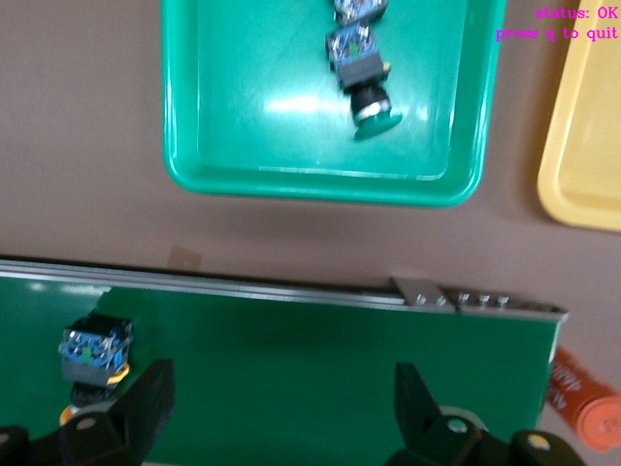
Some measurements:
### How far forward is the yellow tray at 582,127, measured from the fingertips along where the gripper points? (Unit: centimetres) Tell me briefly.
Approx. 15.0 cm.

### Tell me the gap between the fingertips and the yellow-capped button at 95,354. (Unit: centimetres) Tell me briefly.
About 17.1 cm.

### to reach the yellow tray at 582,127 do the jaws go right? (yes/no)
yes

